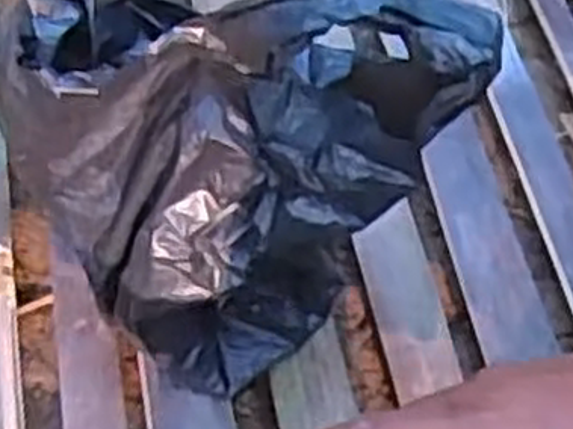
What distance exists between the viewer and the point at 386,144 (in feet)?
1.305

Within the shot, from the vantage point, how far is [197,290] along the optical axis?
0.455 metres

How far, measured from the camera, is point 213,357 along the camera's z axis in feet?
1.641

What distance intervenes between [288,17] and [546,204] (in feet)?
0.875

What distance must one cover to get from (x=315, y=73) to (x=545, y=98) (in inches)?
9.94

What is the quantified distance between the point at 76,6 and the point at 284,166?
0.113 m

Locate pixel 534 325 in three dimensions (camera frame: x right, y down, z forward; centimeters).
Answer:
(11.9, 5.3, 55.0)

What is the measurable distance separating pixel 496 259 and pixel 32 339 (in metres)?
0.231

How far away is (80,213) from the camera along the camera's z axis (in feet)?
1.561

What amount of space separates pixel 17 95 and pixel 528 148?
0.305 metres

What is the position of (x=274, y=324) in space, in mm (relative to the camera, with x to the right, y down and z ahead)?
(-6, 49, 514)

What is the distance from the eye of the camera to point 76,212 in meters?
0.476

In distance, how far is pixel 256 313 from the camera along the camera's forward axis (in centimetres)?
51.2

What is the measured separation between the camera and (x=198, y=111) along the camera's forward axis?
419mm

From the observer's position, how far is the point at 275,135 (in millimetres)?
426

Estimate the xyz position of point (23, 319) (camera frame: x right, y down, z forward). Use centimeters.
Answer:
(-12.7, 5.1, 54.2)

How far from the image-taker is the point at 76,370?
1.671ft
